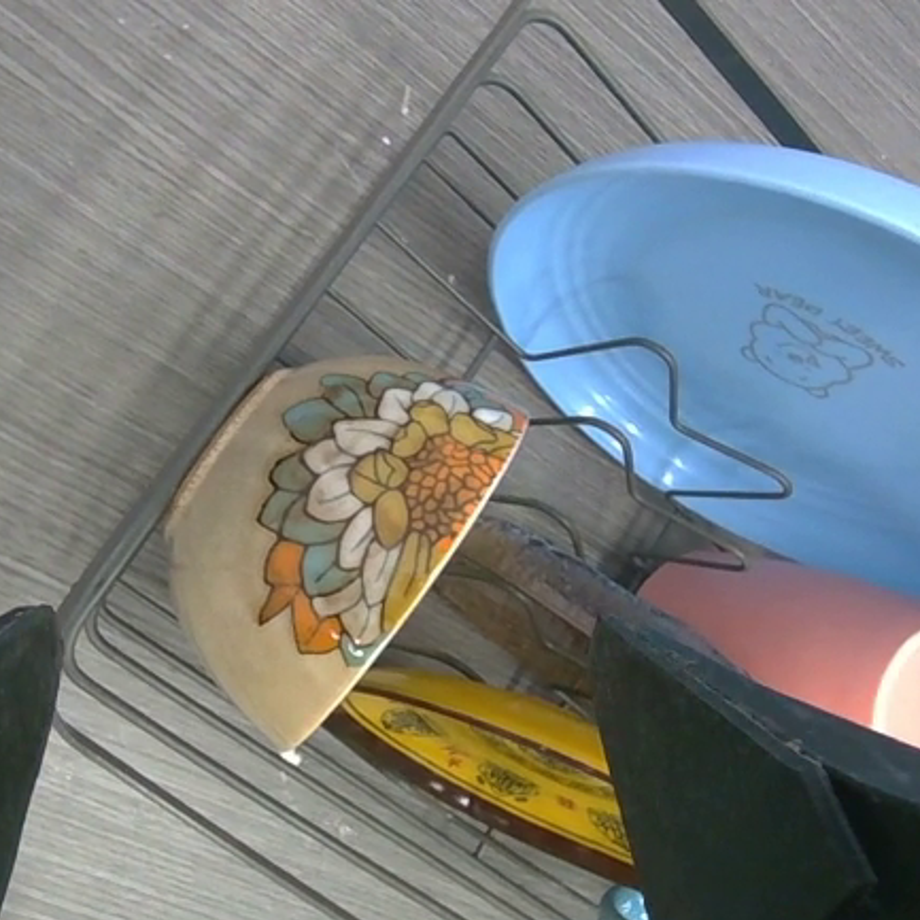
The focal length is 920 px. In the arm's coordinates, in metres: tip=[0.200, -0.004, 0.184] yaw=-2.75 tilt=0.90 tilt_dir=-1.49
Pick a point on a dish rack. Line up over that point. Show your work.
Dish rack: pixel (392, 298)
Spot straight below the gripper: (205, 578)
Error right in the image ≈ 0.092 m
Error up in the image ≈ 0.091 m
Image right, in the arm's axes = (cos(yaw), sin(yaw)) = (cos(-2.75), sin(-2.75)) = (-0.924, -0.382)
Image up, in the arm's axes = (-sin(yaw), cos(yaw)) = (0.382, -0.924)
Move = error right × image right + error up × image up = 0.092 × (-0.924, -0.382) + 0.091 × (0.382, -0.924) = (-0.050, -0.119) m
Goal = tip + move = (0.200, -0.004) + (-0.050, -0.119) = (0.150, -0.123) m
Distance to move = √((-0.050)² + (-0.119)²) = 0.129 m
Lined up before the move (within 0.02 m)? 0.129 ≥ 0.02, so no
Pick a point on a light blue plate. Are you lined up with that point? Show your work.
Light blue plate: pixel (910, 366)
Spot straight below the gripper: (205, 578)
Error right in the image ≈ 0.191 m
Error up in the image ≈ 0.056 m
Image right, in the arm's axes = (cos(yaw), sin(yaw)) = (cos(-2.75), sin(-2.75)) = (-0.924, -0.382)
Image up, in the arm's axes = (-sin(yaw), cos(yaw)) = (0.382, -0.924)
Move = error right × image right + error up × image up = 0.191 × (-0.924, -0.382) + 0.056 × (0.382, -0.924) = (-0.155, -0.125) m
Goal = tip + move = (0.200, -0.004) + (-0.155, -0.125) = (0.045, -0.129) m
Distance to move = √((-0.155)² + (-0.125)²) = 0.199 m
Lined up (within 0.02 m)? 0.199 ≥ 0.02, so no
